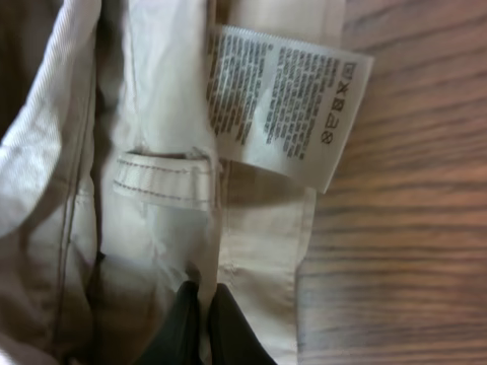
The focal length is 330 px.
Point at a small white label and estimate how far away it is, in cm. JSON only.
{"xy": [285, 82], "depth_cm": 12.6}
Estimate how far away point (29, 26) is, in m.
0.14
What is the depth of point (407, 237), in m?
0.14
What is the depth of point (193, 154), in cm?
12.5
